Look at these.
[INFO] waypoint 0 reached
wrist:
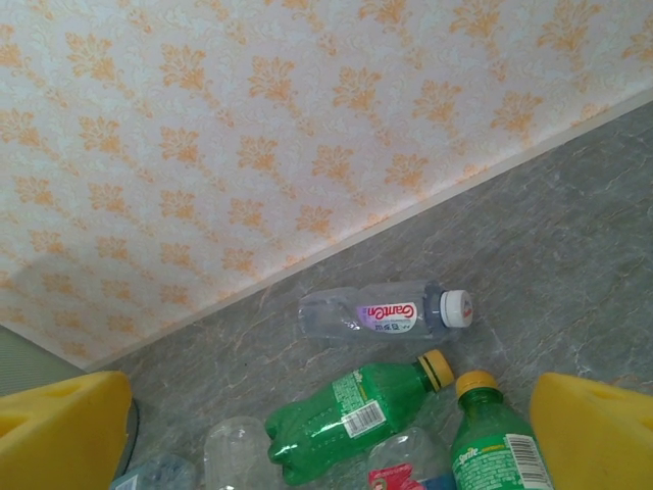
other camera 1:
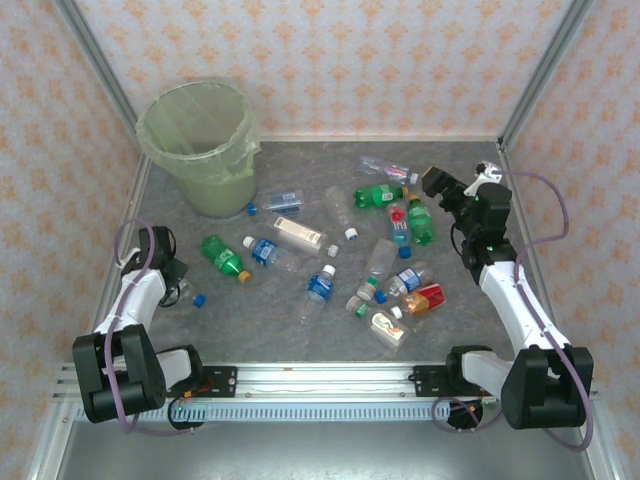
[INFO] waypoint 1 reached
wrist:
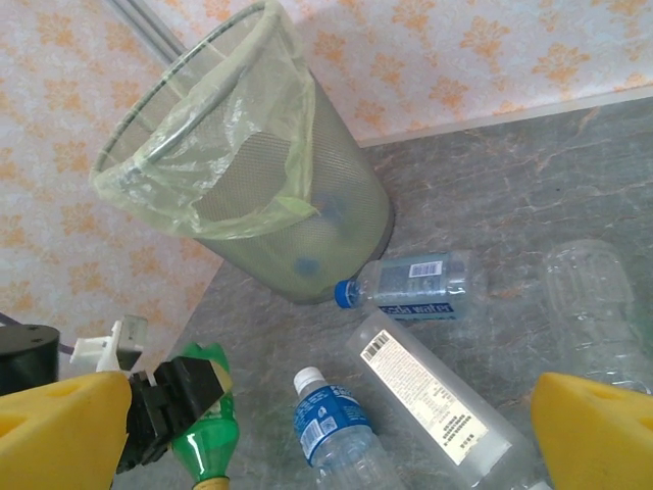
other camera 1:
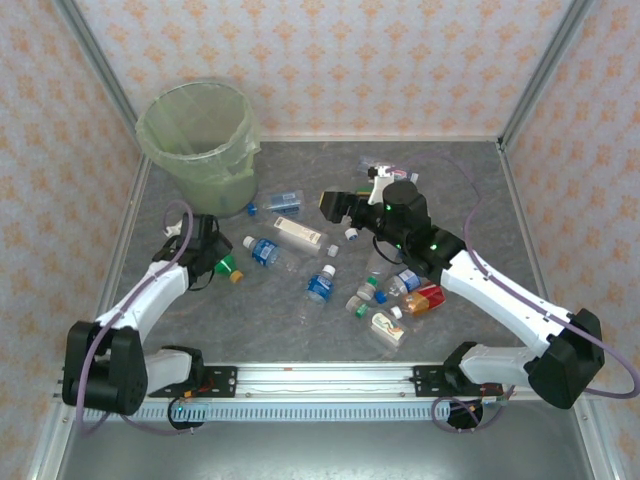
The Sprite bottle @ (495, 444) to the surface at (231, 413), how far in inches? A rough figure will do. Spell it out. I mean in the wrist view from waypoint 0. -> thirteen inches
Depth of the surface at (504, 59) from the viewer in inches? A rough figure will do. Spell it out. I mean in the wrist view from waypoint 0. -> seventeen inches
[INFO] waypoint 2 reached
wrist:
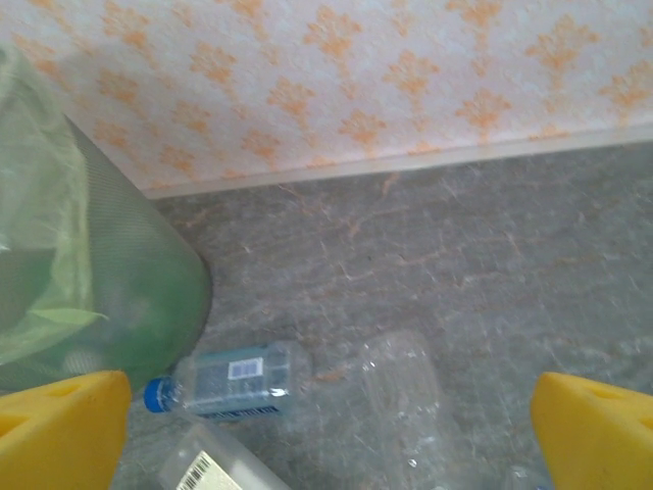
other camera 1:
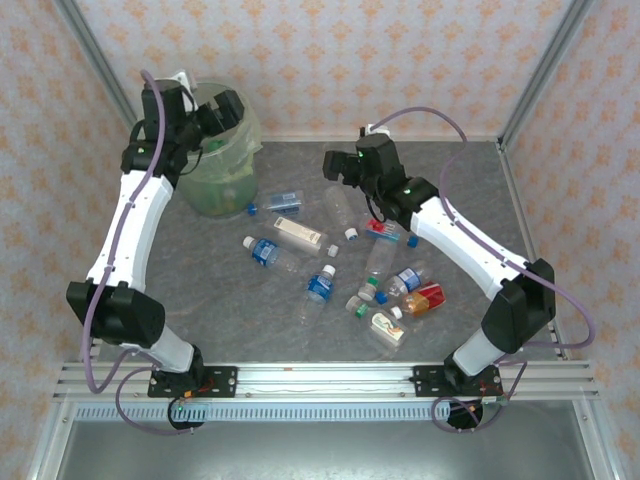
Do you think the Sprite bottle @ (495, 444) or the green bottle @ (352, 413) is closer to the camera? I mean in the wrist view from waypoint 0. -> the Sprite bottle
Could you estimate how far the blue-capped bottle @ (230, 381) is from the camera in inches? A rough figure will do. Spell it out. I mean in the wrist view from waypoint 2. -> fourteen inches
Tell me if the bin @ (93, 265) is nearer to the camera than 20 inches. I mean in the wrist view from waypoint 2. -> yep
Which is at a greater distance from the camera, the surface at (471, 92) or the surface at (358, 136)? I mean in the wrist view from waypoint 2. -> the surface at (358, 136)
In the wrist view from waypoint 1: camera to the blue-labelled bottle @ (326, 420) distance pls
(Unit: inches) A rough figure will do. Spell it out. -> thirteen inches
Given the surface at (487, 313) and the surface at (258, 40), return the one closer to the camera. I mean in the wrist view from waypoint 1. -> the surface at (258, 40)
